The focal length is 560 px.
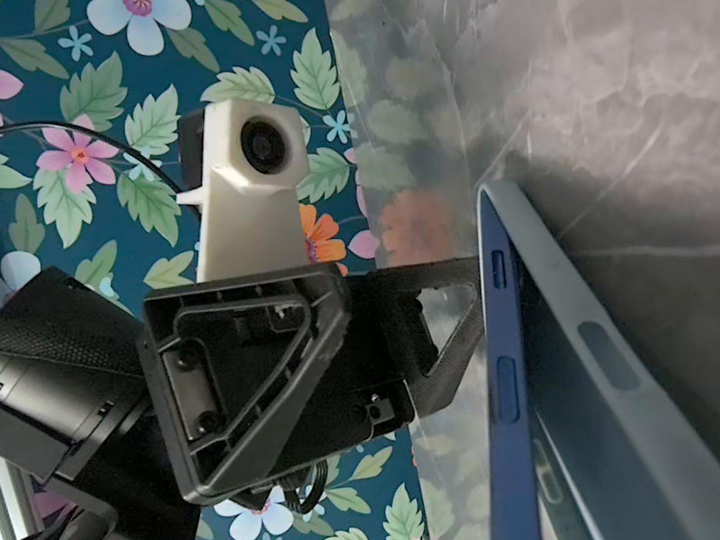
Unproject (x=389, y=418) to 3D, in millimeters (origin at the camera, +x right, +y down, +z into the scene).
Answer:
(15, 64, 256)

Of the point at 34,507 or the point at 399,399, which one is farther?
the point at 34,507

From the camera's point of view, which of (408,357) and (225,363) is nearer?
(225,363)

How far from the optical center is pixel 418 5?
0.263m

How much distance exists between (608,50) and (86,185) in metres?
0.648

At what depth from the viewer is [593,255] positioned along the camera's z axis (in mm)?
133

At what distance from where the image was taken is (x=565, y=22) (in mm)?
132

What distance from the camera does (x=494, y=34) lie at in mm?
178

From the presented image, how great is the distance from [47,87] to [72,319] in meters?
0.470

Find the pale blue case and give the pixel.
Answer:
(635, 462)

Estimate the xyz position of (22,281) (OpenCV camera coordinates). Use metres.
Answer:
(-0.320, 0.018, 0.676)

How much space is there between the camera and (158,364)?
205 mm

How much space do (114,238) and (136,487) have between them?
0.426m

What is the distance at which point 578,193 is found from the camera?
0.138 meters

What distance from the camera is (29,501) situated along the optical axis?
65.6 centimetres

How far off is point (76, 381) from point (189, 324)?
96mm

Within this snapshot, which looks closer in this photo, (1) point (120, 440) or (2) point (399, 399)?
(2) point (399, 399)

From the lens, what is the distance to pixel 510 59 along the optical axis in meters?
0.168
